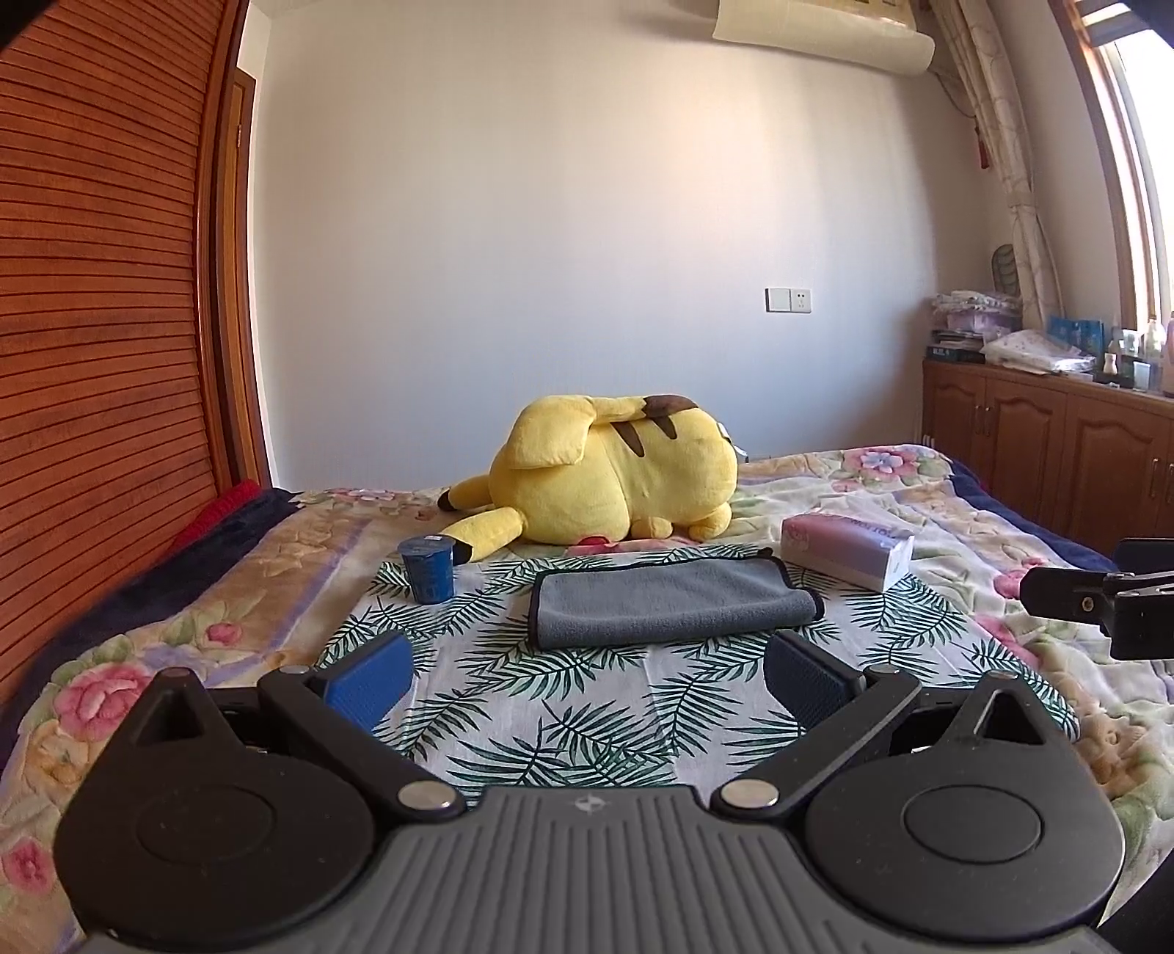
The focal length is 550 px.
Dragging the pink tissue pack to the right in the image: toward the centre or away from the centre? -> away from the centre
If the yellow plush toy and the blue cup swapped places, which one would move leftward in the picture, the yellow plush toy or the blue cup? -> the yellow plush toy
If you cut the photo in half but wanted to keep the pink tissue pack, which half would you keep, left or right? -> right
